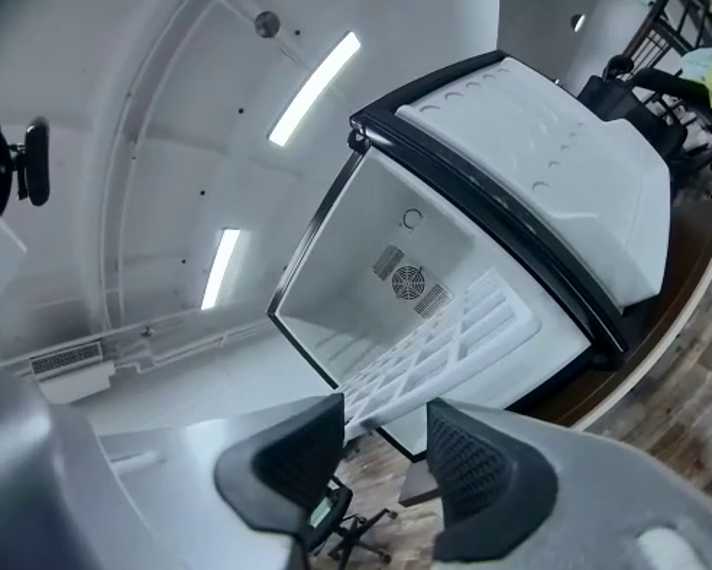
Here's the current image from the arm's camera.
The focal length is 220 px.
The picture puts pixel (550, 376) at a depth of 0.21 m.
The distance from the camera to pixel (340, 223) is 0.38 m.
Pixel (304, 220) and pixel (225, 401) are 3.35 m apart.
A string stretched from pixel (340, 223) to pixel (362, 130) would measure 0.16 m.
